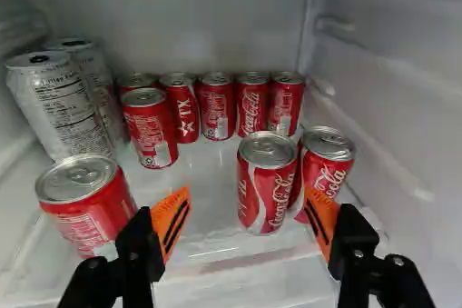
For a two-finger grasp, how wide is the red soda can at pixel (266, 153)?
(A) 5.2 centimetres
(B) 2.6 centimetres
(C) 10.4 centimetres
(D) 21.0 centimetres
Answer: A
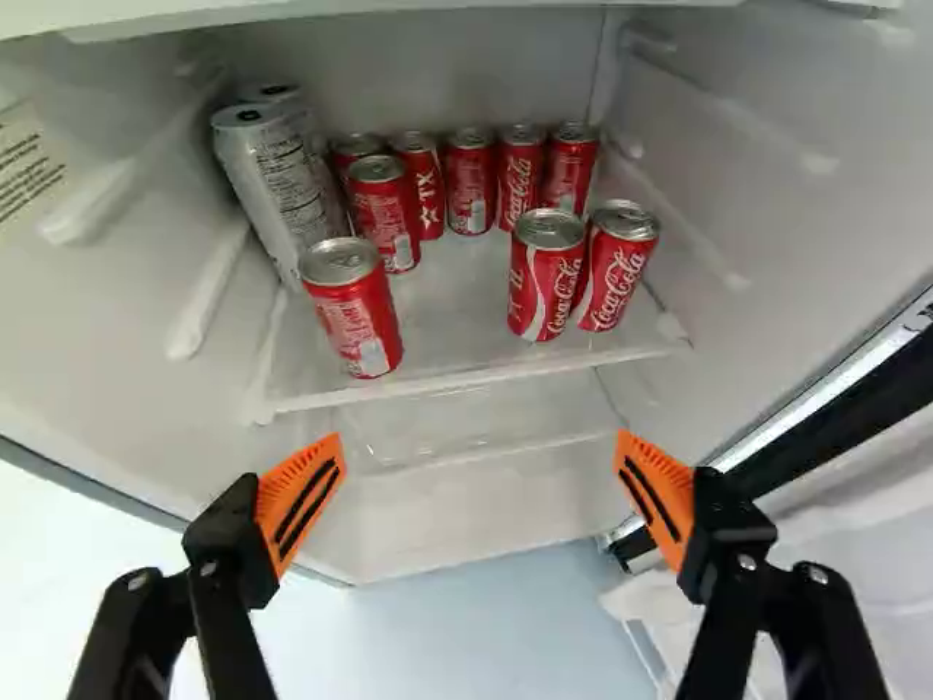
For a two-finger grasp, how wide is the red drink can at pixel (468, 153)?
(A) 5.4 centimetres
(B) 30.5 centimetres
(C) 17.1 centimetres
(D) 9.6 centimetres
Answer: A
